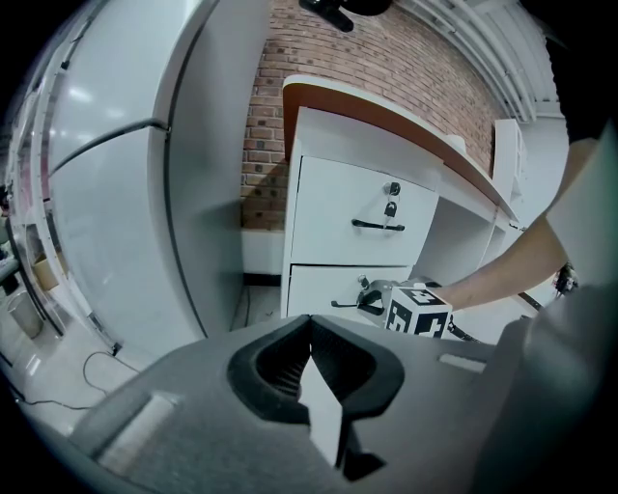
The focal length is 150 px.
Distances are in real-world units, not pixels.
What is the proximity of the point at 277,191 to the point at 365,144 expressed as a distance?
58.1 cm

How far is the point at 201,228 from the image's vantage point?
1.001 ft

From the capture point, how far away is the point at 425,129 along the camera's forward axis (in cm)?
15.1

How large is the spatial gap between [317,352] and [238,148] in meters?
0.701

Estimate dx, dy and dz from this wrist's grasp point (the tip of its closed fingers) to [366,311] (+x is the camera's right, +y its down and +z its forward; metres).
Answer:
(0.113, 0.087, 0.177)

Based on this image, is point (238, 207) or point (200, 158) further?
point (238, 207)

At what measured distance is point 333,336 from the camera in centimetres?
7.8

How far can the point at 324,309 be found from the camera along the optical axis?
32.5cm

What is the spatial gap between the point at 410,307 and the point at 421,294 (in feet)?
0.126

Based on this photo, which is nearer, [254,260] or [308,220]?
[308,220]

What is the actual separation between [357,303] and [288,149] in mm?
523

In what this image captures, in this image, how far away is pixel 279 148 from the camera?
62.7 centimetres

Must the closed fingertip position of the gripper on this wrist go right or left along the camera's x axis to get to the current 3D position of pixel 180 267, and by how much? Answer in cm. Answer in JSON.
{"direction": "left", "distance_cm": 25.5}

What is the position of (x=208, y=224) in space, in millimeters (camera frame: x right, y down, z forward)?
(-273, -59, 342)

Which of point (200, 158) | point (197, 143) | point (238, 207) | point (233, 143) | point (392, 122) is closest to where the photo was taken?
point (392, 122)

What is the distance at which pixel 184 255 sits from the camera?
0.240 meters

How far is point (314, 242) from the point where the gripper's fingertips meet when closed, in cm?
14.9

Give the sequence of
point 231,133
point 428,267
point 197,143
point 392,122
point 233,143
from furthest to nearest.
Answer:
1. point 428,267
2. point 233,143
3. point 231,133
4. point 197,143
5. point 392,122

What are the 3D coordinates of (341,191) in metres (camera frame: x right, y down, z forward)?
(0.049, -0.086, 0.218)

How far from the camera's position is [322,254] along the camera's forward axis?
257 mm

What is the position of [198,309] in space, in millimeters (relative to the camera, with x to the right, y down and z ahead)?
(-268, 152, 284)

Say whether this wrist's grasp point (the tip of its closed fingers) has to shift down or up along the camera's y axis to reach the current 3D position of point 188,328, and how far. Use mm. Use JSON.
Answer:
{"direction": "down", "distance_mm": 125}

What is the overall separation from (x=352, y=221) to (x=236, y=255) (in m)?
0.597

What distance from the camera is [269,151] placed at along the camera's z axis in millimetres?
627

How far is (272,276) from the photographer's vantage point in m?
0.856

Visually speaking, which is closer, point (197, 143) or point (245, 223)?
point (197, 143)

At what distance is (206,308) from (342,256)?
375 millimetres
